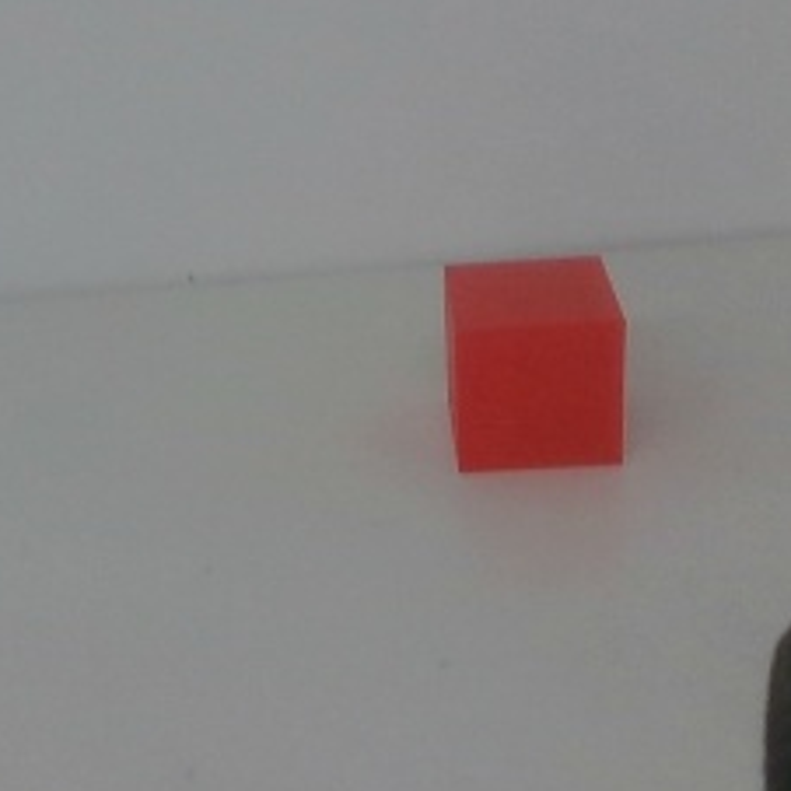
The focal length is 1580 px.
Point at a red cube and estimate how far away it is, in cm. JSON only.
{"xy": [533, 313], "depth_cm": 50.5}
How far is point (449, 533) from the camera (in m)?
0.485
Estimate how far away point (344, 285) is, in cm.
67.4
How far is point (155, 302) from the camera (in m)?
0.680
